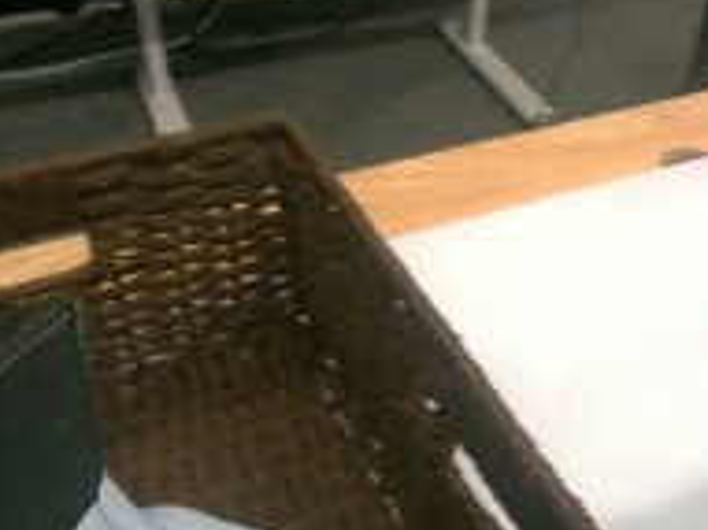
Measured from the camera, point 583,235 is 464 mm away.
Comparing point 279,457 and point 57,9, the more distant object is point 57,9.
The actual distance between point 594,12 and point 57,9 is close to 1402 mm.
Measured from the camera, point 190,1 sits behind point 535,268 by 1681 mm.
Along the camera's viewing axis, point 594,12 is 2190 mm out.
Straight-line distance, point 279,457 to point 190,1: 1967 mm.
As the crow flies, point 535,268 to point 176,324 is 196 mm.
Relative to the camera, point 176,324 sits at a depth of 369 mm.
